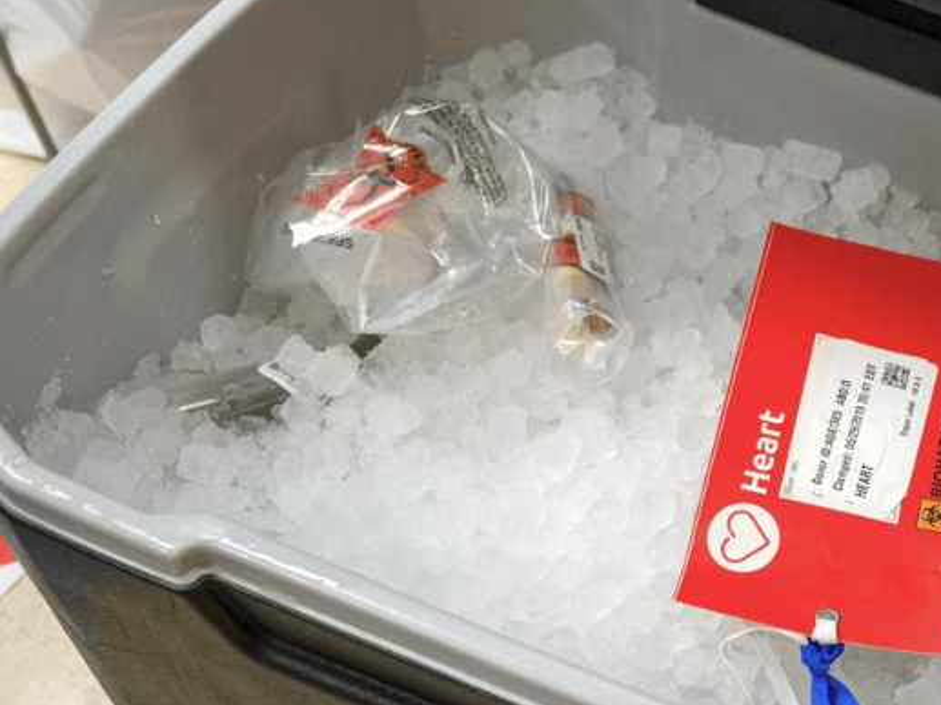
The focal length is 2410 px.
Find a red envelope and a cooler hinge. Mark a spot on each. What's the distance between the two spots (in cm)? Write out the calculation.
Red envelope: pixel (852, 447), depth ≈ 99.7 cm
Cooler hinge: pixel (887, 37), depth ≈ 104.0 cm
Offset in the image plane ≈ 17.7 cm
Depth offset = 104.0 − 99.7 = 4.3 cm
Distance = √(offset in the image plane² + depth offset²) = √(17.7² + 4.3²) = 18.2 cm
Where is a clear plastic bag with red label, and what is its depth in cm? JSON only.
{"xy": [445, 234], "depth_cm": 105.1}
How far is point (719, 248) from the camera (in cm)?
110.8
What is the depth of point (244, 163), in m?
1.058
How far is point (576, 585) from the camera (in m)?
0.981
